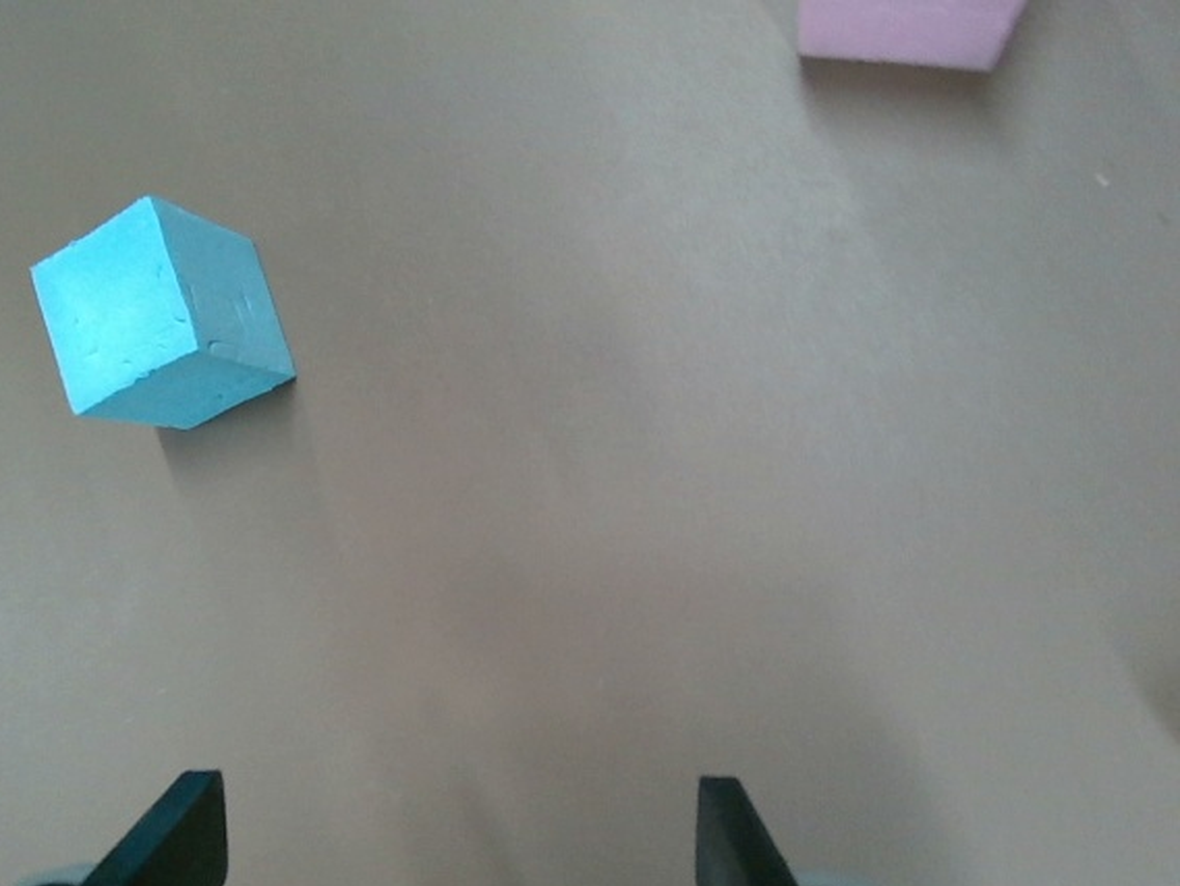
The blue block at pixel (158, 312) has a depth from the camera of 27.9 centimeters.
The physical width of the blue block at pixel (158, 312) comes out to 8.3 centimeters.
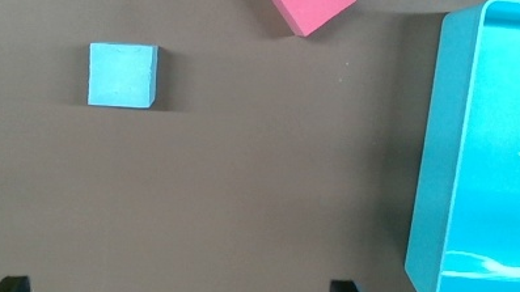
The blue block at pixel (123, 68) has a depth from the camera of 49.2 centimeters.
